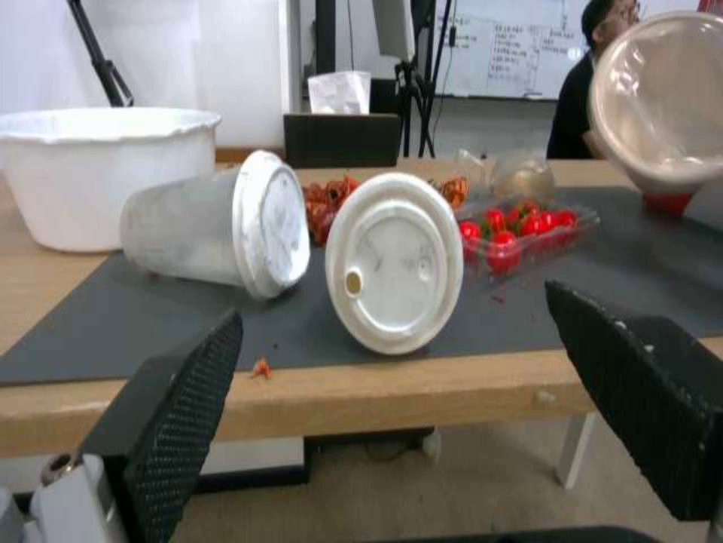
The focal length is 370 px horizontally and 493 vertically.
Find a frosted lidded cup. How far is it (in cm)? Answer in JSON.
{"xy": [212, 226], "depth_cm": 27.0}
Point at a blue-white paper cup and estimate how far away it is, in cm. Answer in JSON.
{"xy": [395, 260], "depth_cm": 22.7}
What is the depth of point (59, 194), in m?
0.348
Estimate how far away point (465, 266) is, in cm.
34.6
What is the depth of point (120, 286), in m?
0.325
